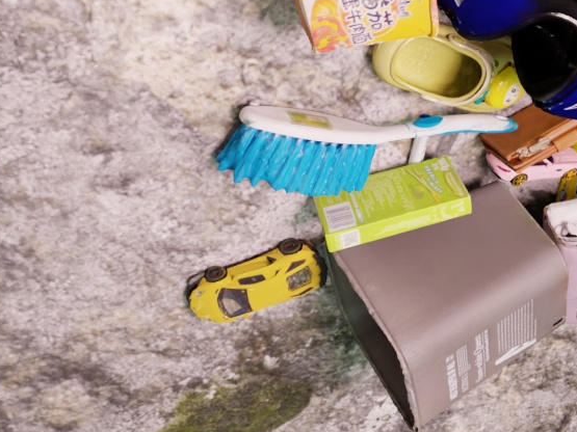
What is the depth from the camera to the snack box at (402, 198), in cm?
101.6
